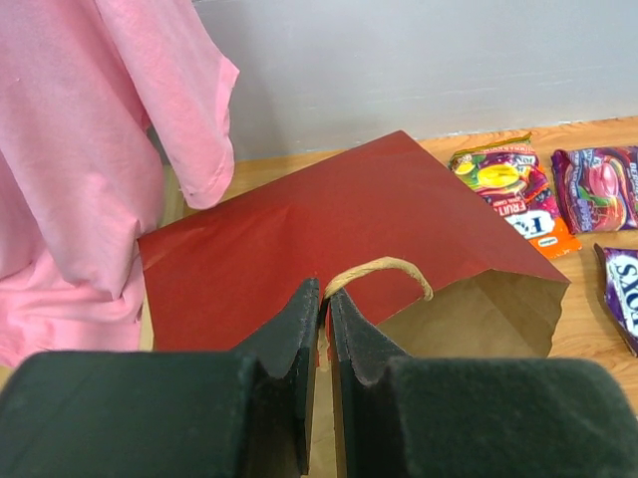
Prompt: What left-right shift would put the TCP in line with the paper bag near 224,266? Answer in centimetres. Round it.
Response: left 9 centimetres

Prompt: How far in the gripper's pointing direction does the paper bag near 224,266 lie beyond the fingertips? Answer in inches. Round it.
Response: 5 inches

